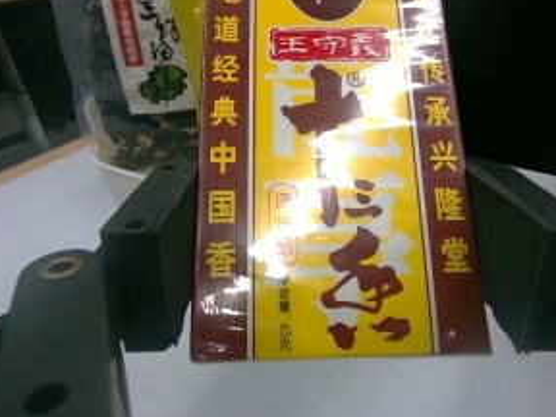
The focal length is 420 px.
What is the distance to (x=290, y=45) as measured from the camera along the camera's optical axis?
3.70 inches

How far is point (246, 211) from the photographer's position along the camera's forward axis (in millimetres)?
82

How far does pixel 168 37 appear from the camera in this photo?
30.4 cm

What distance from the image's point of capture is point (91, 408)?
0.140ft

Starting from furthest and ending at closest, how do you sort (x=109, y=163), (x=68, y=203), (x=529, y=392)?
(x=68, y=203) → (x=109, y=163) → (x=529, y=392)

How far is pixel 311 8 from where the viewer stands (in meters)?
0.097

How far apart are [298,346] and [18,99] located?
6.060 feet

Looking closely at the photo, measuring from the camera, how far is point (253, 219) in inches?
3.23

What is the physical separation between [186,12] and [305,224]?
180 millimetres

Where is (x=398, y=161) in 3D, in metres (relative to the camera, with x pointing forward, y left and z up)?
(0.085, -0.025, 0.010)

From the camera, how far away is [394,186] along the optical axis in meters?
0.083

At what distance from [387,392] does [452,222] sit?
15.8cm

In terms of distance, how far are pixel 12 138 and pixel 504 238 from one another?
6.420ft

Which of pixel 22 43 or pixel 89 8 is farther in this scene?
pixel 22 43

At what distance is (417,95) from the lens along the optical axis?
0.090 meters

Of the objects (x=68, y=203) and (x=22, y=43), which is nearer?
(x=68, y=203)

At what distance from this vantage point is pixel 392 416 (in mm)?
197

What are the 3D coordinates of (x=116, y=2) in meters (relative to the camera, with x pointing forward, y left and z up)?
(0.291, 0.109, 0.140)

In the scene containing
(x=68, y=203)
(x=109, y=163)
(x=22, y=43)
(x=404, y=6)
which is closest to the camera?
(x=404, y=6)

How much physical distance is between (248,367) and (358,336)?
0.166 m

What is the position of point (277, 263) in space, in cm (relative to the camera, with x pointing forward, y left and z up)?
(8.0, 0.0, -1.0)
